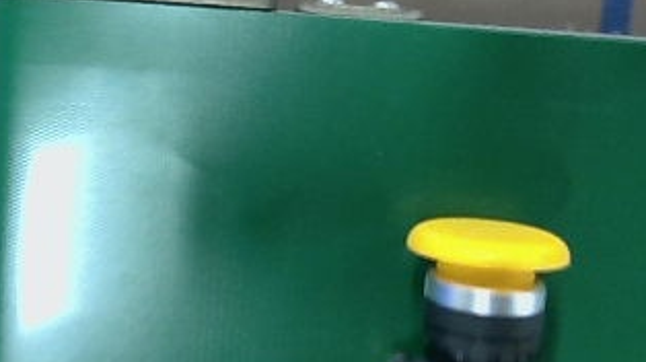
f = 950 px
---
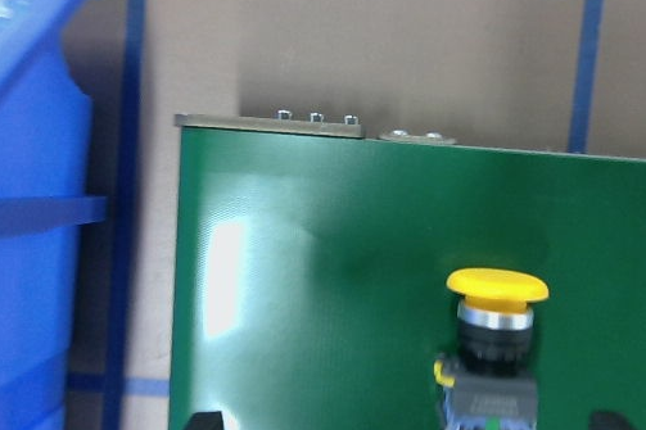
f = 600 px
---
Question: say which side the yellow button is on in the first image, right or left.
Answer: Right.

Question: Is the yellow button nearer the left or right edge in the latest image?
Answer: Right.

